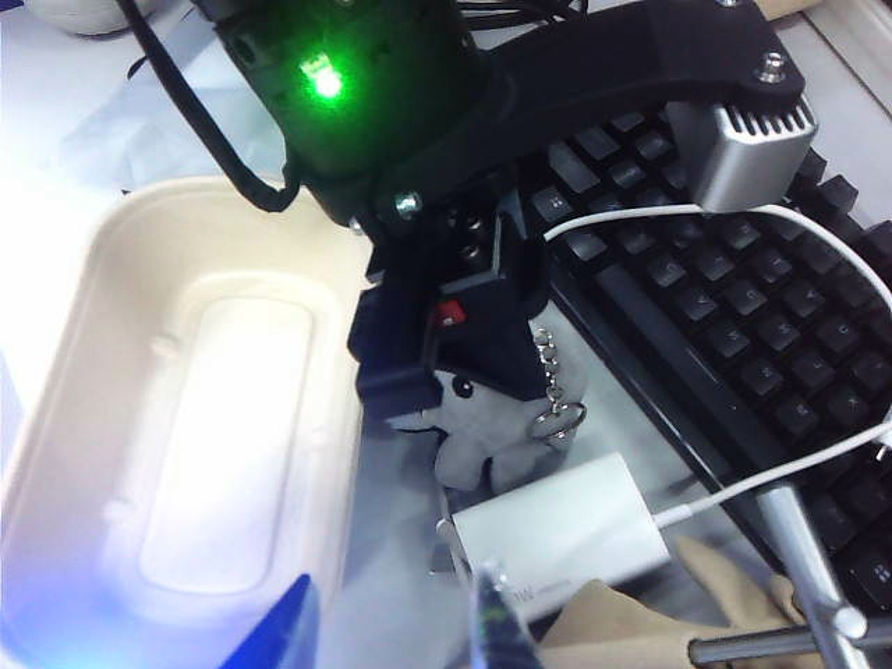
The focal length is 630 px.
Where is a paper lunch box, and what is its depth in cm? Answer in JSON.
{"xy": [99, 460], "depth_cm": 24.6}
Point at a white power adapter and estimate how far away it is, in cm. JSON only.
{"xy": [558, 537], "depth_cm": 22.3}
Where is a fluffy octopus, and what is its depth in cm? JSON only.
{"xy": [492, 425], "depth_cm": 23.5}
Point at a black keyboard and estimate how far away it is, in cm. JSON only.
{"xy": [725, 322], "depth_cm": 26.3}
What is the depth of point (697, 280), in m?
0.272
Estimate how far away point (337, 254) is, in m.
0.271
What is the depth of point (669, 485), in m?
0.268
